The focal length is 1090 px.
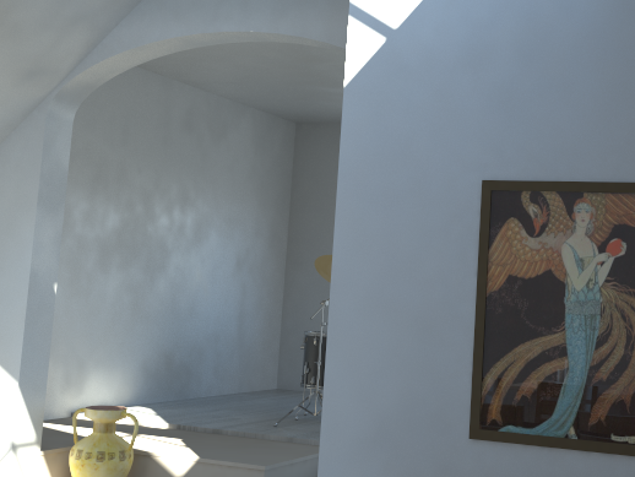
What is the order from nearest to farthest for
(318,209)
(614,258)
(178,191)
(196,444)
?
(614,258), (196,444), (178,191), (318,209)

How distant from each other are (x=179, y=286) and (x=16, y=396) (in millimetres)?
3397

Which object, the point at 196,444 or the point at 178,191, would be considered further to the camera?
the point at 178,191

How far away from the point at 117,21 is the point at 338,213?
2.87 metres

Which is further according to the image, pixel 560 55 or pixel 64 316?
pixel 64 316

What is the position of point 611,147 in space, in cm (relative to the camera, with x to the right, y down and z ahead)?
(117, -36, 422)

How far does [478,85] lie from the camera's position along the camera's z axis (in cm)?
450

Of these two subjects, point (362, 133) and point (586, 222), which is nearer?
point (586, 222)

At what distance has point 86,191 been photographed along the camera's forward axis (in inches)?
360

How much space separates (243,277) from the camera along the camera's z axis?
11406 millimetres

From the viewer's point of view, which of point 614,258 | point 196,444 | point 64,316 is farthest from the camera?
point 64,316

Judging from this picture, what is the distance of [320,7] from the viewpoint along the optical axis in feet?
20.7

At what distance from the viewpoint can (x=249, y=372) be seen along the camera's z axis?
38.0 feet

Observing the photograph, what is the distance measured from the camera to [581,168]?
14.0 ft

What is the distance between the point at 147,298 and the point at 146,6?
3689 millimetres

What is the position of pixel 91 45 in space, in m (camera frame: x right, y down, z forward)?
(-1.43, -1.22, 7.00)

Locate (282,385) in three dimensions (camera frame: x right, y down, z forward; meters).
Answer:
(-0.37, 1.59, 12.09)

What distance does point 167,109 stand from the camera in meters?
10.1

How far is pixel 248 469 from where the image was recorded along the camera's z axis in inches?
281

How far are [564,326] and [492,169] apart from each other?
27.8 inches

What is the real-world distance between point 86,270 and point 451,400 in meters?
5.35

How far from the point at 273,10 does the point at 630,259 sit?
3.10m

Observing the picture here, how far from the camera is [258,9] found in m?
6.51
